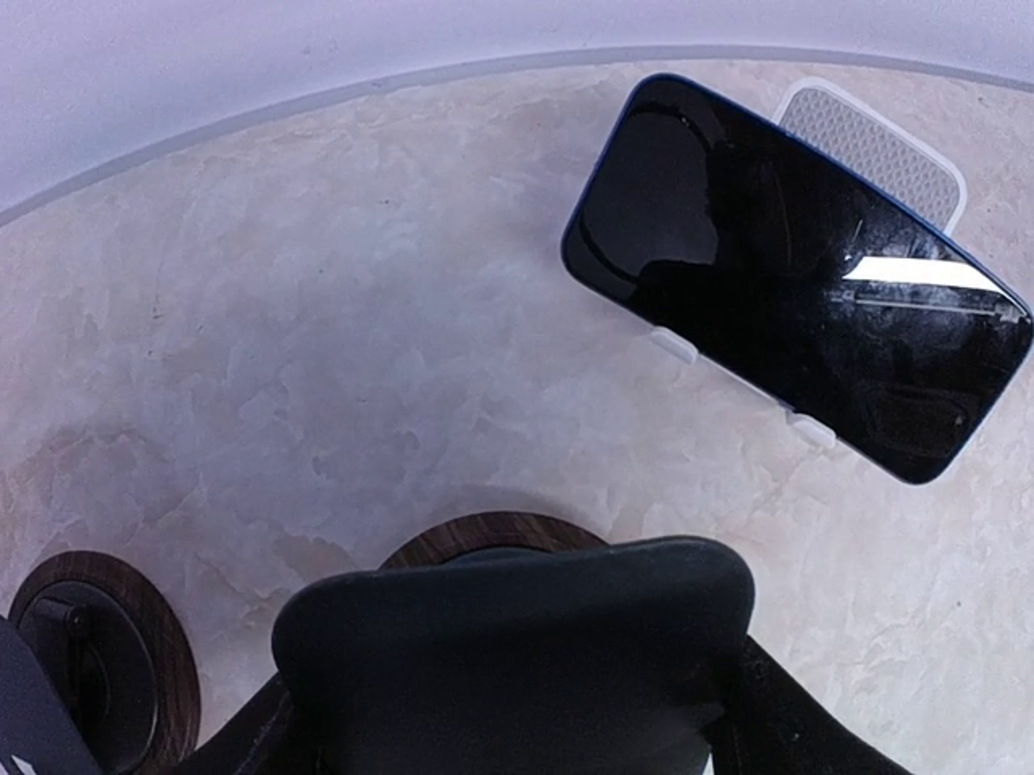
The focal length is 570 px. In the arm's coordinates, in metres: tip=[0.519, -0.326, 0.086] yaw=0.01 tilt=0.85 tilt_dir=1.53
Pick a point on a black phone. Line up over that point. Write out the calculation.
Black phone: pixel (727, 233)
Spot straight below the gripper: (525, 670)
Gap right in the image: about 0.060 m
Gap up in the image: about 0.108 m
Image right, in the arm's axes = (cos(yaw), sin(yaw)) = (cos(0.01), sin(0.01)) = (1.000, 0.010)
Image up, in the arm's axes = (-sin(yaw), cos(yaw)) = (-0.010, 1.000)
Move = gap right * image right + gap up * image up = 0.060 * (1.000, 0.010) + 0.108 * (-0.010, 1.000) = (0.059, 0.109) m
Target = tip + move = (0.519, -0.326) + (0.059, 0.109) = (0.578, -0.217) m
Length of the move = sqrt(0.059^2 + 0.109^2) = 0.124 m
Lined up before the move (within 0.02 m)? 0.124 >= 0.02, so no
